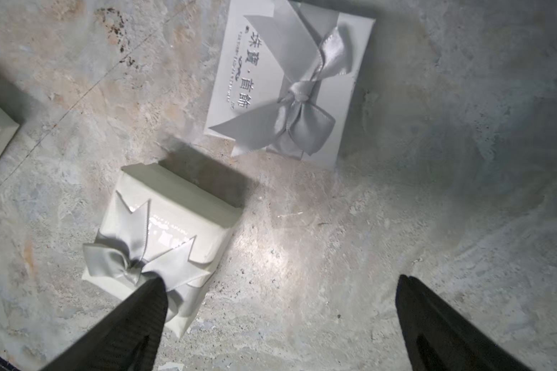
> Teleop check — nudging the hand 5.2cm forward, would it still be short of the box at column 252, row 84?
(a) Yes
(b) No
a
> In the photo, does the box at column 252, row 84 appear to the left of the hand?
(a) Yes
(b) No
a
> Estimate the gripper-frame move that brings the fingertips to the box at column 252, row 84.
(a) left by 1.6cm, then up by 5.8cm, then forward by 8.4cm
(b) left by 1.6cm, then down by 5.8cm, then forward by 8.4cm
a
